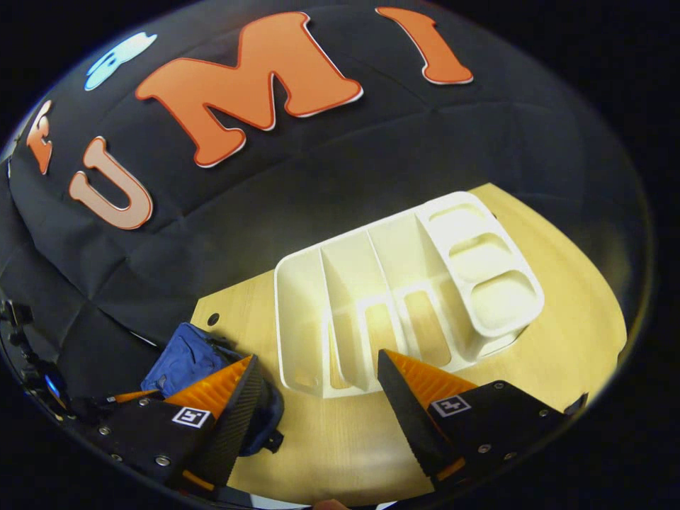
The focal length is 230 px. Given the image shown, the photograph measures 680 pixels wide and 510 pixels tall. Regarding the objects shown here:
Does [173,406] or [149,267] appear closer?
[173,406]

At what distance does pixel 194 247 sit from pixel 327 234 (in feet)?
1.247

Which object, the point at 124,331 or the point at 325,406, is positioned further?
the point at 124,331

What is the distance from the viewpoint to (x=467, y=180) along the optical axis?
1.809ft

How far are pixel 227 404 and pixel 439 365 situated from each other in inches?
12.98

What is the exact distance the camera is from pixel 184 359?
37.7cm

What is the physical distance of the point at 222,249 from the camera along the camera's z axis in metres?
0.574

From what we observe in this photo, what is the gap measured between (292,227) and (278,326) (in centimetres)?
33.4

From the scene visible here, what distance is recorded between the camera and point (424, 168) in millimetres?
497

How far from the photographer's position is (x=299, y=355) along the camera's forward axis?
320 mm

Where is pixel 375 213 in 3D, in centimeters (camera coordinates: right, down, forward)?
(9.6, -12.3, 58.8)

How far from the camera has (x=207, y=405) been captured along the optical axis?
0.229ft

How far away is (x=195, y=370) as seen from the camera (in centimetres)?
35.6

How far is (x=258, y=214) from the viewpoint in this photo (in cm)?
51.1

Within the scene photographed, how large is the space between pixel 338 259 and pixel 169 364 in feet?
1.630

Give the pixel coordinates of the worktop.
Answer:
(562,332)

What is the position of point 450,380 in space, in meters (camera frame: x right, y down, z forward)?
(0.062, 0.073, 0.093)

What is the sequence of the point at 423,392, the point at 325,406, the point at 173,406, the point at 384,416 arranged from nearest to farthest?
1. the point at 173,406
2. the point at 423,392
3. the point at 384,416
4. the point at 325,406
